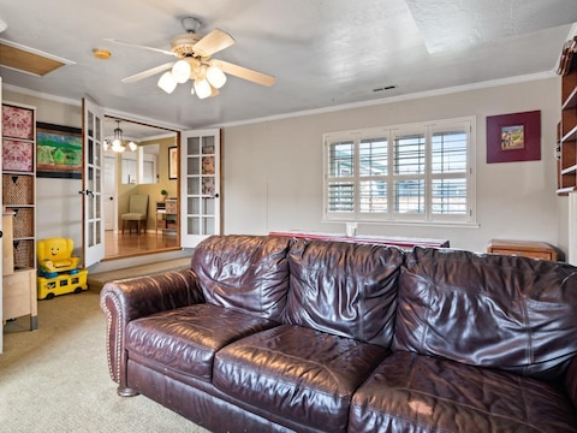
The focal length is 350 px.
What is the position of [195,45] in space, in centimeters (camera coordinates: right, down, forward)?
(-66, -120, 241)

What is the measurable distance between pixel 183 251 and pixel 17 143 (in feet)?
10.5

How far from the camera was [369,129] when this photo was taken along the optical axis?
16.1 feet

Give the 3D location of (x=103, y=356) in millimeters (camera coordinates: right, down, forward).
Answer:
(-1441, 1089, 2628)

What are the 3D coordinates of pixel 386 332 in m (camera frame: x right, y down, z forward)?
(0.50, 0.60, 1.87)

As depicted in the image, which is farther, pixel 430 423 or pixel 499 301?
pixel 499 301

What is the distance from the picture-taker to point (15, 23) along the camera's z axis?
254 centimetres

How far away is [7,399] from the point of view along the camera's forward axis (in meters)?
1.97

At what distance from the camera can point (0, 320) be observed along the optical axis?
2.55 metres

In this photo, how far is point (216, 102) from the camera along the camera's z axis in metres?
4.84

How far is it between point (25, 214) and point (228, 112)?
3.06 meters

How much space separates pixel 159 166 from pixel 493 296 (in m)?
8.25

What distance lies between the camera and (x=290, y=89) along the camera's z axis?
4.29 m

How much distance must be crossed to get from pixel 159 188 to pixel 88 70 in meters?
5.36

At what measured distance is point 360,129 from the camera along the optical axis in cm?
497

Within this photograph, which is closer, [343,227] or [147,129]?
[343,227]

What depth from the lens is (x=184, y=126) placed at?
626 cm

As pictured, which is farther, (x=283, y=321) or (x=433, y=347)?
(x=283, y=321)

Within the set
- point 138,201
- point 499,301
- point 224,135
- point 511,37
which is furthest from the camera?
point 138,201

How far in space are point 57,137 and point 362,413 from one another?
191 inches

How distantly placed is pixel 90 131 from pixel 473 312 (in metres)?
4.64

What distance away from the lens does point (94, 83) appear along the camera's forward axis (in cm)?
391

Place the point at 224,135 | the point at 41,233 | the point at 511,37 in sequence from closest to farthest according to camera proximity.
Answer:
the point at 511,37 → the point at 41,233 → the point at 224,135
